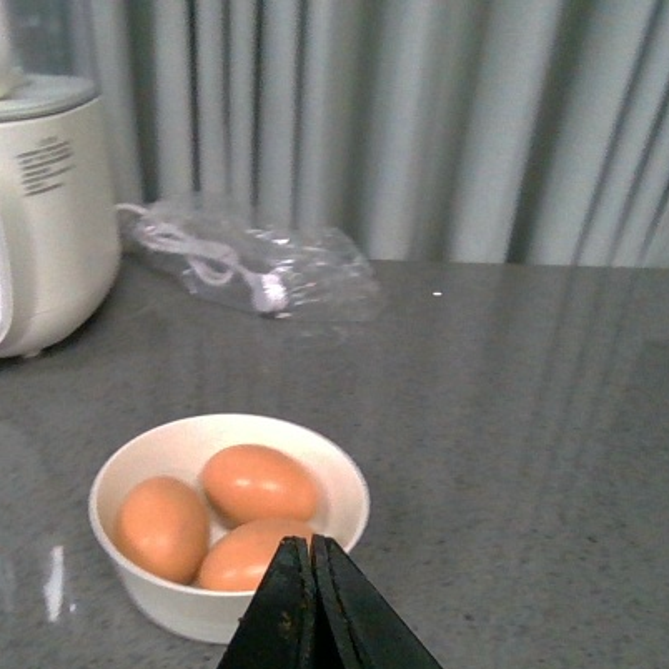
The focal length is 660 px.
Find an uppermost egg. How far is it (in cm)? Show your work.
Position in the image: (253, 481)
Opposite edges: (204, 486), (313, 480)
Size in pixels = √((313 − 204)² + (486 − 480)²) = 109 px
Actual size ≈ 5.2 cm
Depth = focal length × actual size ÷ size in pixels = 660 × 5.2 ÷ 109 = 31.5 cm
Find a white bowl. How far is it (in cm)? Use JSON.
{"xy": [175, 450], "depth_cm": 32.9}
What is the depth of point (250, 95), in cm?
60.3
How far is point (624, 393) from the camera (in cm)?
46.0
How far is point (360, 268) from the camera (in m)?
0.557
